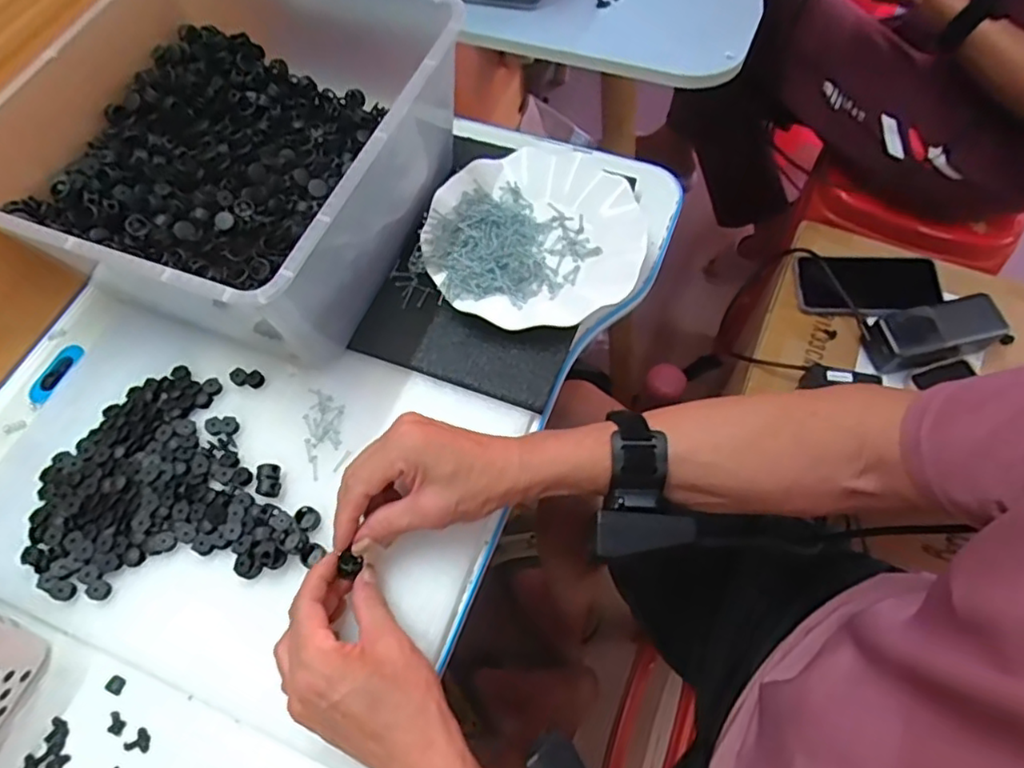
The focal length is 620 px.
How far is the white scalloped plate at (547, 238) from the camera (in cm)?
52.8
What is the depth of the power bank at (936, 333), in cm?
68.7
